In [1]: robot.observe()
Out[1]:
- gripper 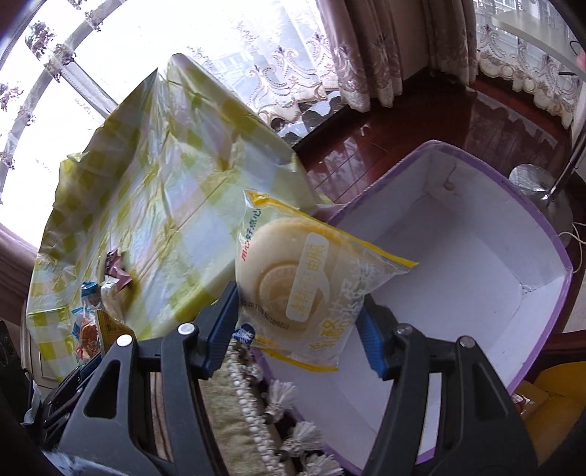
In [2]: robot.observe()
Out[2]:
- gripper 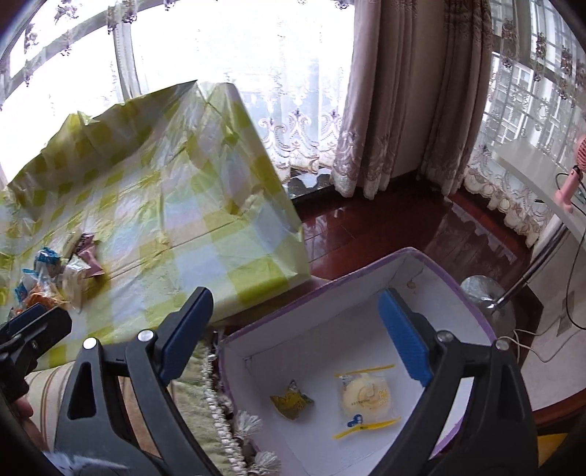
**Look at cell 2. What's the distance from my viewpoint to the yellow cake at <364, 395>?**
Around 22.8 cm.

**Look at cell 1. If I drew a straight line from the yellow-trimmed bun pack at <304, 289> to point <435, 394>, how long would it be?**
About 27.3 cm, straight-line.

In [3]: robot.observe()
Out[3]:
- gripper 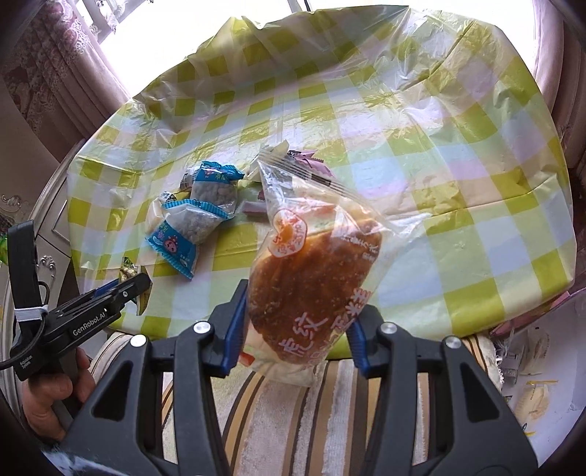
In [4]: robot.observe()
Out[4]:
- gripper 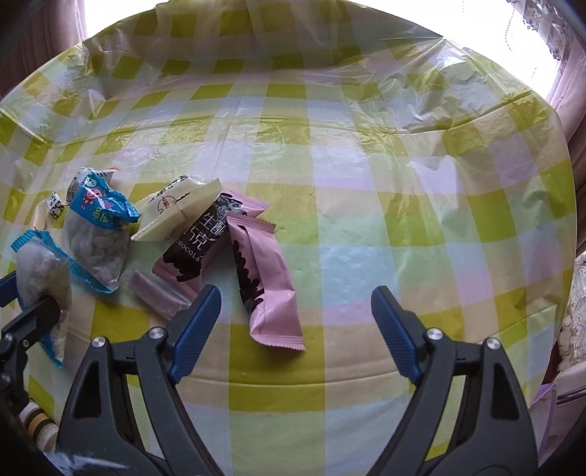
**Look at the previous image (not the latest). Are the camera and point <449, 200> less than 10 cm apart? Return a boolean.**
False

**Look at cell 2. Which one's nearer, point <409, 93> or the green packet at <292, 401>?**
That would be the green packet at <292, 401>.

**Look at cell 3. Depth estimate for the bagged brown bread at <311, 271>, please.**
Around 8.4 cm.

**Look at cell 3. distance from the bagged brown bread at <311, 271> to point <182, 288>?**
They're about 21.6 cm apart.

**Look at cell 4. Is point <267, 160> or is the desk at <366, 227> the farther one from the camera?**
Point <267, 160>.

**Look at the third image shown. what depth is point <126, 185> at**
The camera is 41.4 cm from point <126, 185>.

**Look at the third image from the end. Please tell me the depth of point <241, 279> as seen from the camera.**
Close to 24.7 cm.

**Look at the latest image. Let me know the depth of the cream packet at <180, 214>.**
Maybe 12.3 cm.

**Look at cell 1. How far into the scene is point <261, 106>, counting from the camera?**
93.1 cm.

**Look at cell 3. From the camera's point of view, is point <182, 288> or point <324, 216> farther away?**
Farther: point <182, 288>

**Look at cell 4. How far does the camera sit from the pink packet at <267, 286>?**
Roughly 12.1 cm from the viewpoint.

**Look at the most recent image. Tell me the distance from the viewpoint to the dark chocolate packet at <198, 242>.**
The depth is 12.5 cm.

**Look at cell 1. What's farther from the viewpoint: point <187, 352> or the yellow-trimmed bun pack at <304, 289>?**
The yellow-trimmed bun pack at <304, 289> is further.

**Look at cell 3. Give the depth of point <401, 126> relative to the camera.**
The camera is 26.6 cm from point <401, 126>.

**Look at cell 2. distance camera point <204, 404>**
The depth is 13.6 cm.

